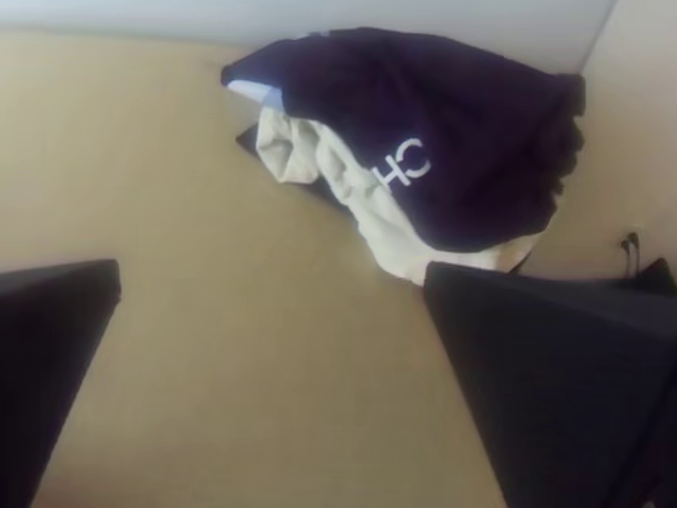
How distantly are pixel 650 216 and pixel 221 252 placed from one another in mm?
1240

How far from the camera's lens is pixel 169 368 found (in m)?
0.332

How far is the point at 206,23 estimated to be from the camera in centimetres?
61.8

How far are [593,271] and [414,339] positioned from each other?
120.6 cm

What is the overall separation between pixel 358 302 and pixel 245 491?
0.570 feet

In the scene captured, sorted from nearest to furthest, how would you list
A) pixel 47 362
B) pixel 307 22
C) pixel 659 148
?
pixel 47 362 < pixel 307 22 < pixel 659 148

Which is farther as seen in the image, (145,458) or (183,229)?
(183,229)

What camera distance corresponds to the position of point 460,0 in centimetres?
62.0

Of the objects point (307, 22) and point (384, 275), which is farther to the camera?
point (307, 22)

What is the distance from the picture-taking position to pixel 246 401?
33.5cm

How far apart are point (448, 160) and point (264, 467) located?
24.2 centimetres

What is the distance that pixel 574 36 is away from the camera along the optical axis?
683mm

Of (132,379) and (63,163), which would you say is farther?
(63,163)

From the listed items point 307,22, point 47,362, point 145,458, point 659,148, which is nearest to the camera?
point 47,362

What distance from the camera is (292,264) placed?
40.5 centimetres

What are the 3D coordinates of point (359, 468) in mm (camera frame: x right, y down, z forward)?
(19, 154, 327)

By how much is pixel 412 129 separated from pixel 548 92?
0.113m

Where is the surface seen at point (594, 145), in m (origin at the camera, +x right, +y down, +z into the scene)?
(0.537, -0.196, 0.905)

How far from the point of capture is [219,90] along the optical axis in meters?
0.495

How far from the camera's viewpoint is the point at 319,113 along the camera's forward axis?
0.370 metres

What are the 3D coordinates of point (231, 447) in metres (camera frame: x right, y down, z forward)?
(-0.068, 0.135, 0.314)

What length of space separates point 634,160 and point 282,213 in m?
0.913

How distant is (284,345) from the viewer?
0.364 m
